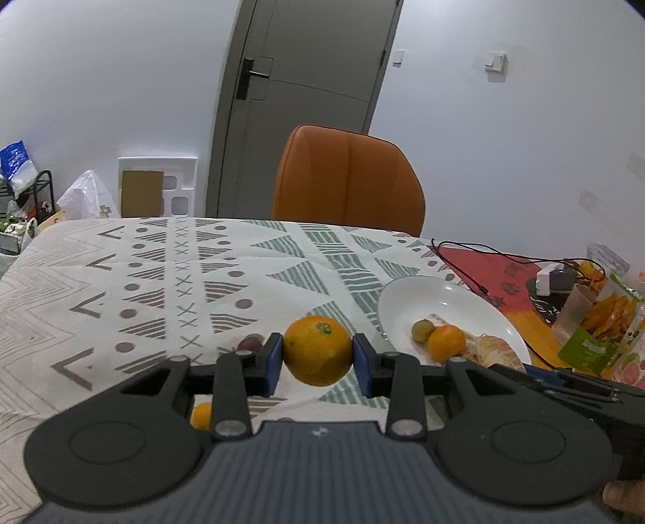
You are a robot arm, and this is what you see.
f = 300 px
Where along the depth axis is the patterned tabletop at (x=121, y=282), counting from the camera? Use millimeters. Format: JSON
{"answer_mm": 289}
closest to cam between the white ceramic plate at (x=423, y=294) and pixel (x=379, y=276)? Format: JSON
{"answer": "white ceramic plate at (x=423, y=294)"}
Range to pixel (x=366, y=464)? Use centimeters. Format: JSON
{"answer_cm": 4.8}
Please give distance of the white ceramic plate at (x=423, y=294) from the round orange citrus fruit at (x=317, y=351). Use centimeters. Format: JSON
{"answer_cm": 27.3}
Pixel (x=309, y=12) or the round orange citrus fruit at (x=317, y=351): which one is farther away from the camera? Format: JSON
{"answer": "pixel (x=309, y=12)"}
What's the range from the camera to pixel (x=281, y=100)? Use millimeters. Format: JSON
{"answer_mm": 1429}
